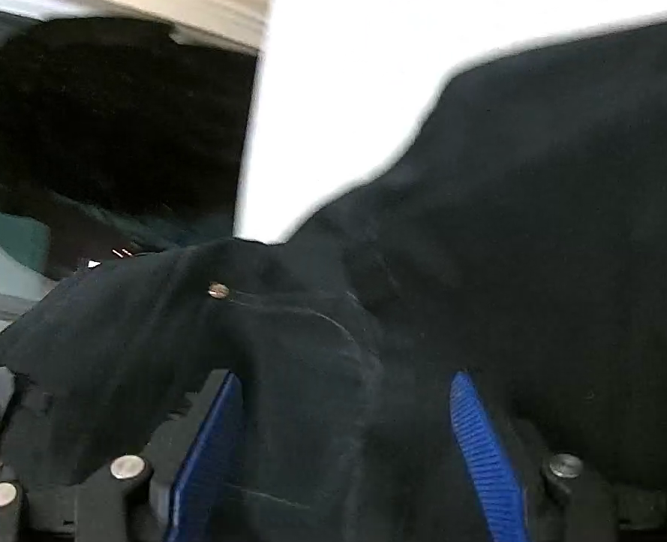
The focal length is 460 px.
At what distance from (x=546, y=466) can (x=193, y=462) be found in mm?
68

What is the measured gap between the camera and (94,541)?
0.057 meters

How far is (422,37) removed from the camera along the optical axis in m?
0.255

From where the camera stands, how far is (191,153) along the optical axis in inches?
43.96

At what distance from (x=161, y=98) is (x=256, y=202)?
31.26 inches

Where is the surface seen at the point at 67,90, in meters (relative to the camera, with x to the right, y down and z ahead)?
(-0.655, -0.433, 0.937)

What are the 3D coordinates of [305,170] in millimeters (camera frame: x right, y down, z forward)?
(-22, -78, 355)

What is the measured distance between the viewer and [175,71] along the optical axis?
1073 mm

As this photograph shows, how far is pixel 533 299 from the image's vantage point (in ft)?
0.445

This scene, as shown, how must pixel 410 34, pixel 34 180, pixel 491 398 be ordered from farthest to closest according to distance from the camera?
pixel 34 180 → pixel 410 34 → pixel 491 398

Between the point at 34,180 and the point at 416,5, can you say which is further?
the point at 34,180

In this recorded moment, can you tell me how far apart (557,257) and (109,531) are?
134mm

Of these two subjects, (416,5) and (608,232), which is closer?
(608,232)

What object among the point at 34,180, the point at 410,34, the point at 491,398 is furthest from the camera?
the point at 34,180

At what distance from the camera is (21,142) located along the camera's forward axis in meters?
0.893

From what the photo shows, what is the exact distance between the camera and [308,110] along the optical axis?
1.236 feet

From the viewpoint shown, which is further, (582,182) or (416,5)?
(416,5)

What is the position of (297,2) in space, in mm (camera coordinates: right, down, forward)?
(-44, -316, 482)

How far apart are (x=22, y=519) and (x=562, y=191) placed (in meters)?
0.160

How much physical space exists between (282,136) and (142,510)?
38.2cm

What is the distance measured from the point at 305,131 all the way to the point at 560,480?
1.122 feet

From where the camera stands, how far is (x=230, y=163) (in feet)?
3.841

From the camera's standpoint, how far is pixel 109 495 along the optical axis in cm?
6.9
